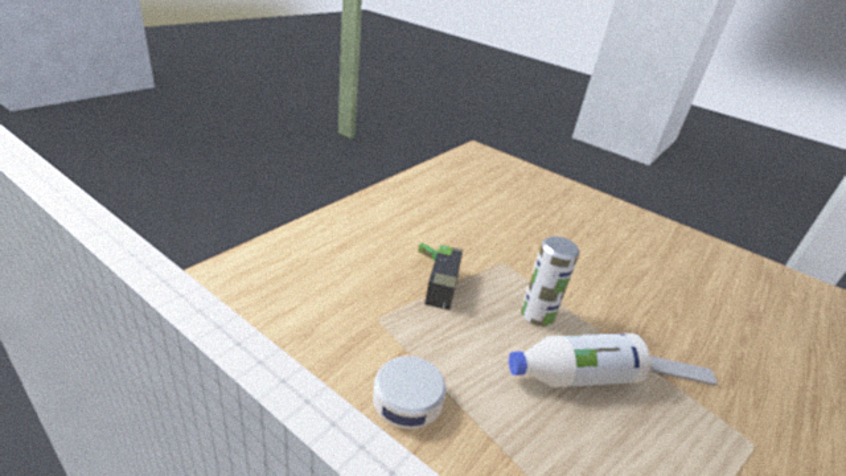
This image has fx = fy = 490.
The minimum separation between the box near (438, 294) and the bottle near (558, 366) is 12.8 cm.
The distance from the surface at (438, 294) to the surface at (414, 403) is 20.5 cm.
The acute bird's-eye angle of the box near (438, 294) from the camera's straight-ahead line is 6°.
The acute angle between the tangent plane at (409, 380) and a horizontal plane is 0°.
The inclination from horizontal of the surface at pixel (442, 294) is 90°.
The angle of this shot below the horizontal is 34°.
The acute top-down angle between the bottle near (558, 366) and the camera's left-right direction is 10°.
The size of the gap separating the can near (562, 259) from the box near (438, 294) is 10.6 cm.
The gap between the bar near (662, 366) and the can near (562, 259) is 13.9 cm.
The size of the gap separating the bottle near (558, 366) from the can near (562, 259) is 5.9 cm.
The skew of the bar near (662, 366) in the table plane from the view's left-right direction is 10°.
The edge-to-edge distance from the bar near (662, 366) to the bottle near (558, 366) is 4.1 cm.
